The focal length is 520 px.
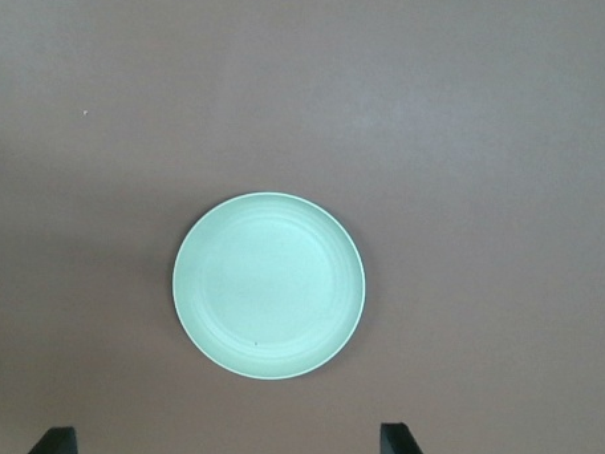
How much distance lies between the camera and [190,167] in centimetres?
60.1

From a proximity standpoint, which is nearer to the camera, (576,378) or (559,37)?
(559,37)

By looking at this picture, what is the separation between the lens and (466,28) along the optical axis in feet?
1.896

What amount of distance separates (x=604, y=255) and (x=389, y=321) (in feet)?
0.837

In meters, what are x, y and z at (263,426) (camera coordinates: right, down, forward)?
(-0.051, 0.257, 0.648)

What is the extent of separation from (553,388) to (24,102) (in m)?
0.723

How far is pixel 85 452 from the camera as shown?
0.657 m

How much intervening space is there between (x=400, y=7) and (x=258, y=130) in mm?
203

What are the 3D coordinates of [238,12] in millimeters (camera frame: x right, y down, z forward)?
(-72, -238, 576)

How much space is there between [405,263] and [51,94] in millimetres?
463

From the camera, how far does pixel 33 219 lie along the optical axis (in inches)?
24.03

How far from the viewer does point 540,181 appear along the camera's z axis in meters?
0.601

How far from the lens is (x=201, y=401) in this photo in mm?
644

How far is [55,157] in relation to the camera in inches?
23.60

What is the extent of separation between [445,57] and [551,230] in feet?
0.756

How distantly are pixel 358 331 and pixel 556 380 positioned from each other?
24.6 centimetres

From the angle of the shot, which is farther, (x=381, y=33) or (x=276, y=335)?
(x=276, y=335)

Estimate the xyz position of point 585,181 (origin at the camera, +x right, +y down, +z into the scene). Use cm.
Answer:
(31.7, -5.1, 60.0)

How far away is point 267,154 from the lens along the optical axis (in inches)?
23.55

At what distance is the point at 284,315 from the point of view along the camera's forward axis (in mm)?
619

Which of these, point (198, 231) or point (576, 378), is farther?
point (576, 378)
